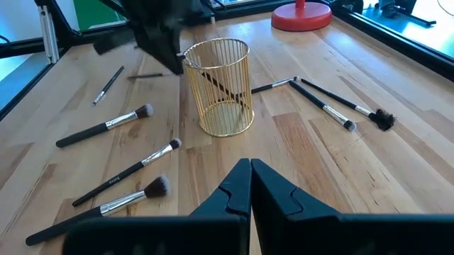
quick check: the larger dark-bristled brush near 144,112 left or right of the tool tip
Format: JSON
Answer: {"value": "left"}
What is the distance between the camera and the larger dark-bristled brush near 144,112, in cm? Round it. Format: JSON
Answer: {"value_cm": 36}
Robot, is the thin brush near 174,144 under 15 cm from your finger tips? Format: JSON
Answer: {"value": false}
